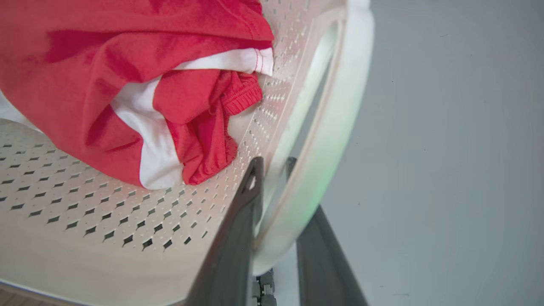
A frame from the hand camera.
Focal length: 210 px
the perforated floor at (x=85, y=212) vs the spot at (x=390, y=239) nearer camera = perforated floor at (x=85, y=212)
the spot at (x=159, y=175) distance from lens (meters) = 0.170
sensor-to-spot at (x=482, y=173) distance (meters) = 0.422
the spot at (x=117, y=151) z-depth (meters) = 0.158
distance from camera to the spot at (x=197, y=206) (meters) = 0.172
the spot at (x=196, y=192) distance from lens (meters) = 0.185
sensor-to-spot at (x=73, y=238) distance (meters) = 0.134
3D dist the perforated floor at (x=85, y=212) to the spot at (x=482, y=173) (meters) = 0.642
